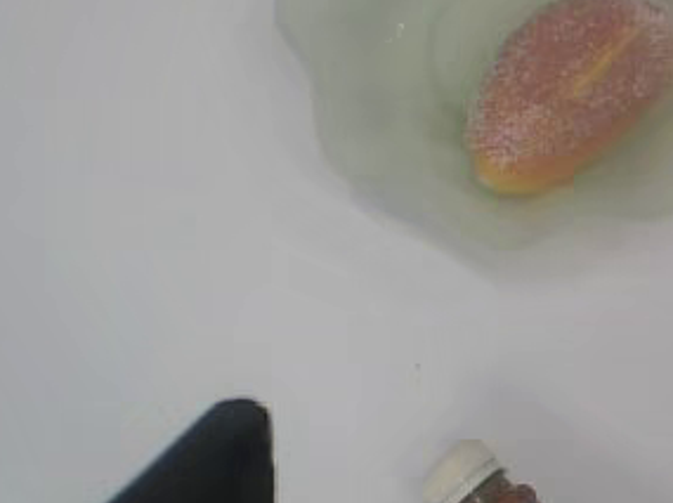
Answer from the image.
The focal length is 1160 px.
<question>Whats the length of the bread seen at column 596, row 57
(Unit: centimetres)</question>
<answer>11 centimetres end to end.</answer>
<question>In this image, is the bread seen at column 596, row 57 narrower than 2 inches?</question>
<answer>No.</answer>
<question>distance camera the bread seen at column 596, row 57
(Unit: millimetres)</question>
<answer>About 487 millimetres from the camera.</answer>
